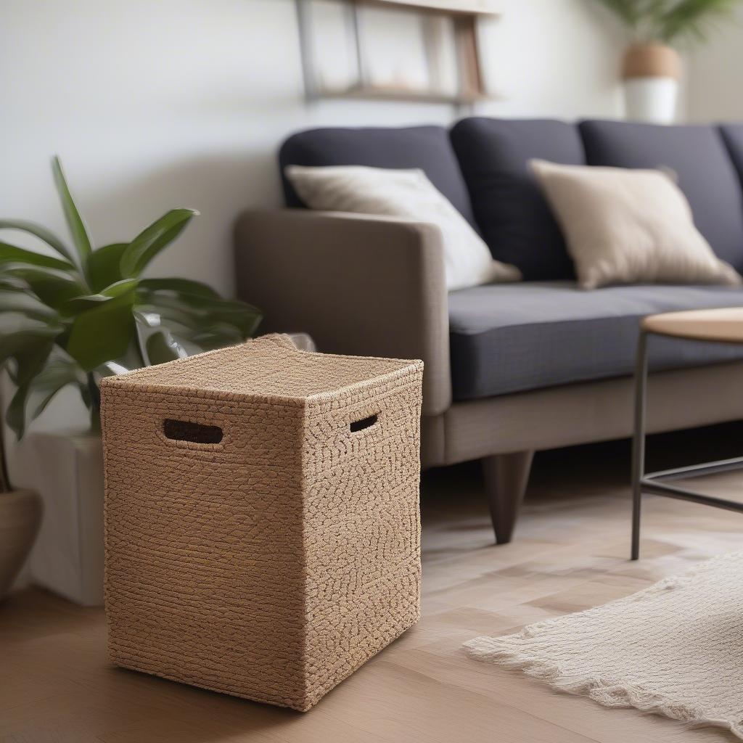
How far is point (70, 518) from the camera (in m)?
2.04
